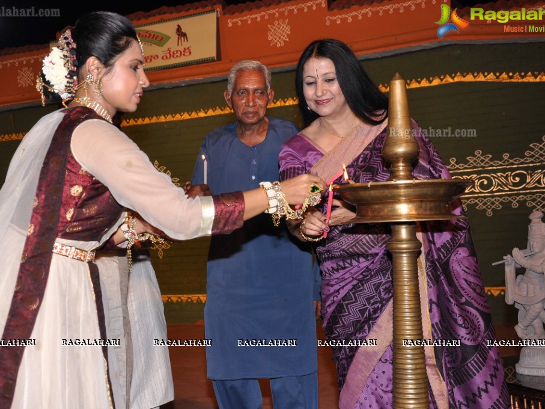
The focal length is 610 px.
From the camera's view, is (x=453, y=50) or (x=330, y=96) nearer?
(x=330, y=96)

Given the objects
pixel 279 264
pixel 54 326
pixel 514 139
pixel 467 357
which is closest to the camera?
pixel 54 326

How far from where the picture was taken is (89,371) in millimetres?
2068

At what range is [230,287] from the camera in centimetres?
352

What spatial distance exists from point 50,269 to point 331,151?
4.49ft

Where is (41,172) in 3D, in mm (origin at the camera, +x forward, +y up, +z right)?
(2072, 108, -789)

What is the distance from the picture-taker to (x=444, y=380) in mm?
2428

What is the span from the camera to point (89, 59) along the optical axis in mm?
2260

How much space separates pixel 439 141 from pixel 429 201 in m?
6.12

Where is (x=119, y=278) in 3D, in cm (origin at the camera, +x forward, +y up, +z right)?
(270, -33, -68)

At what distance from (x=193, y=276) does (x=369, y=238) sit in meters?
6.27

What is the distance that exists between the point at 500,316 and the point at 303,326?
4.59 metres

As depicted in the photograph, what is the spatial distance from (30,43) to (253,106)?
7.54m

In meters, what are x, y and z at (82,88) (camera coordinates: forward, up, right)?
(2.30, 0.44, -0.72)

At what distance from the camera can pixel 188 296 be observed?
8.72 metres

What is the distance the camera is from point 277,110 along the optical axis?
827 cm

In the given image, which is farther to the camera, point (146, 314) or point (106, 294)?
point (146, 314)

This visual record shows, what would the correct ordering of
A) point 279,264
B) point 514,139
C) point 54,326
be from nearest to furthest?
point 54,326 < point 279,264 < point 514,139

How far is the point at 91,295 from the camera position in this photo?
215 cm

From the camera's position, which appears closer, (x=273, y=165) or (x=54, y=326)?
(x=54, y=326)

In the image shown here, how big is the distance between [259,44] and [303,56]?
5.41 meters

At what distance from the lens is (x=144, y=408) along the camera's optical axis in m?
2.88

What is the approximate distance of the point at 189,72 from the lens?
852 centimetres
